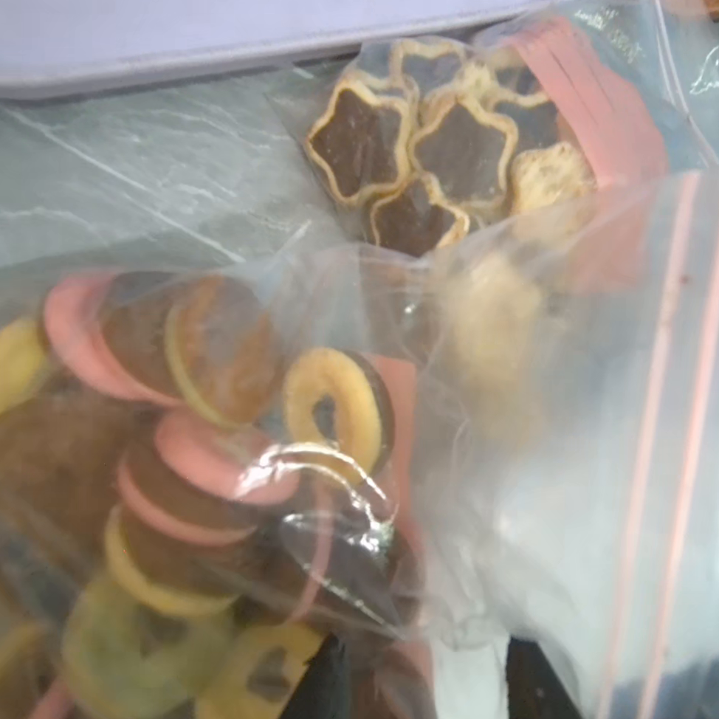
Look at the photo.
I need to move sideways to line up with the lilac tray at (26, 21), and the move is 10cm left.
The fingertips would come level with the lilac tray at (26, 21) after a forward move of 8cm.
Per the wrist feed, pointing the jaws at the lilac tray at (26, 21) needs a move up.
